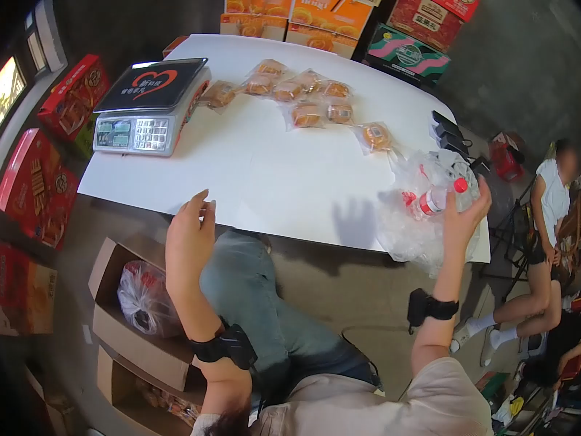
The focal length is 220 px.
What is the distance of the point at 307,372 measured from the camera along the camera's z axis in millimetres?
355

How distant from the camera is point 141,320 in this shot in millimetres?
583

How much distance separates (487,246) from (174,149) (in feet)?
3.505

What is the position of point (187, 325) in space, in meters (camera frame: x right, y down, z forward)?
(-0.141, 0.144, 0.252)

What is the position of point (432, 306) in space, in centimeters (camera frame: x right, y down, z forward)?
(24.6, 15.9, 31.3)

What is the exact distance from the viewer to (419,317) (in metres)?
0.327

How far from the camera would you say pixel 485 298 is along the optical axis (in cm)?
99.1

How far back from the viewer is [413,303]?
0.335 meters

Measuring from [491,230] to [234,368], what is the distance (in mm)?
1571

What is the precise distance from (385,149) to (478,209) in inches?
15.92

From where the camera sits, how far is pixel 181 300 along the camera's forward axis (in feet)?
0.816

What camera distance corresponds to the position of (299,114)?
0.568m

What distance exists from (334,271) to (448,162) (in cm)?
62.5

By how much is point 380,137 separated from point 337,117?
0.459 ft

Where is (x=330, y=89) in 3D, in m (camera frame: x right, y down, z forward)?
(0.124, -0.418, 0.633)

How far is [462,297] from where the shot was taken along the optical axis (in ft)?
3.162

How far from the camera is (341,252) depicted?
96.6cm

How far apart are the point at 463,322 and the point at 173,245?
140.8 centimetres
